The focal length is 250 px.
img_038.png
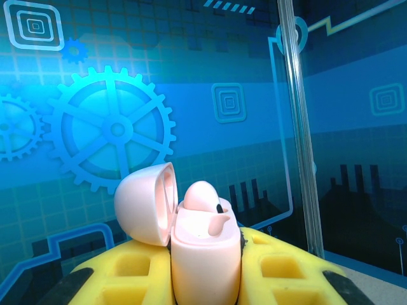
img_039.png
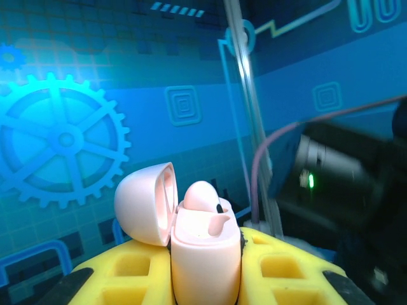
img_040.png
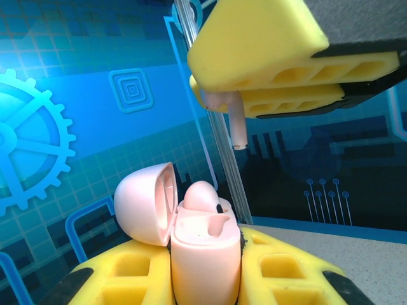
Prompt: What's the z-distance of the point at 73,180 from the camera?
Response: It's about 553 millimeters away.

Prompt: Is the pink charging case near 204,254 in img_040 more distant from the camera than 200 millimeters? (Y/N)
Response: N

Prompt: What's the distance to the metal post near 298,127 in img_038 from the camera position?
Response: 848 millimeters or so.

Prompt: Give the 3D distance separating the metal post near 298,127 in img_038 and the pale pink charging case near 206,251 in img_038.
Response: approx 855 millimeters

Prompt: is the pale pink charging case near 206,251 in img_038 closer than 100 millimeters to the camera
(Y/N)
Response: Y

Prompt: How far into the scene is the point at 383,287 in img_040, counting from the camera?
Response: Around 478 millimeters.

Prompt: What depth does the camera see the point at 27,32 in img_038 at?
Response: Close to 478 millimeters.

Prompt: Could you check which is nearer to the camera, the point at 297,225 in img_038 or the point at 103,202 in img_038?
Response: The nearer one is the point at 103,202 in img_038.

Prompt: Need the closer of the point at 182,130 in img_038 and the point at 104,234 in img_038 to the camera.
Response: The point at 104,234 in img_038 is closest.

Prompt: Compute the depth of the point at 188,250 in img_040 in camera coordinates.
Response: Depth: 67 millimeters.

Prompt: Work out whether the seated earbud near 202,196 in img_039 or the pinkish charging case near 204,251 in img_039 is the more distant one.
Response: The seated earbud.

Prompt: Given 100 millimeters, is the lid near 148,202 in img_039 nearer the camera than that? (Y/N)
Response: Y

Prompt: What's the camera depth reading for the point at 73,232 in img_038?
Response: Roughly 506 millimeters.

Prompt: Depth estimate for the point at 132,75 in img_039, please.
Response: That's 637 millimeters.

